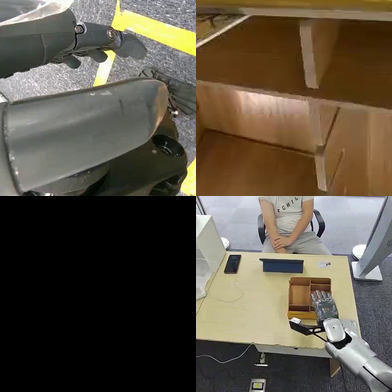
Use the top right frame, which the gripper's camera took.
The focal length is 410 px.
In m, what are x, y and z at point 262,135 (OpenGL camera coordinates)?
(-0.018, -0.021, -0.239)

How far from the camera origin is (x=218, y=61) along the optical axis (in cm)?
15.4

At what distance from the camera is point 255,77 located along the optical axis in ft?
0.48

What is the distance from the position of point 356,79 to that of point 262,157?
11.5cm

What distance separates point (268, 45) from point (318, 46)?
27mm

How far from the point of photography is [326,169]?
16.2 centimetres

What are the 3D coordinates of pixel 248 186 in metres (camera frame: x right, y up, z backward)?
(-0.025, -0.050, -0.230)

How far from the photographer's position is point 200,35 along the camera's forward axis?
4.50 inches

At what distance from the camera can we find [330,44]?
5.50 inches

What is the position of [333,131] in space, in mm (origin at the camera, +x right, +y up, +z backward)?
(14, -13, -161)

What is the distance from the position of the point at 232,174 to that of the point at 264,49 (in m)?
0.11

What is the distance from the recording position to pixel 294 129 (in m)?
0.23

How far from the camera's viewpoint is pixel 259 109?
22.6cm

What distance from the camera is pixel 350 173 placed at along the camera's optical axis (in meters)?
0.20

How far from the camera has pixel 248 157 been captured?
0.24m

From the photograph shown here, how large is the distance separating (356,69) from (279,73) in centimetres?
2.4
